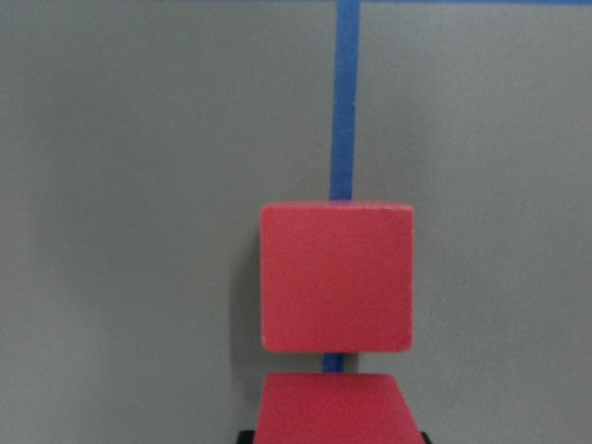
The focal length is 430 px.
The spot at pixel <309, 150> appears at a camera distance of one hundred eighty-eight millimetres.
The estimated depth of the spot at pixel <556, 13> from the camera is one hundred eighty millimetres.
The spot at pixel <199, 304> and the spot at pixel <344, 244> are eighty-five millimetres apart.
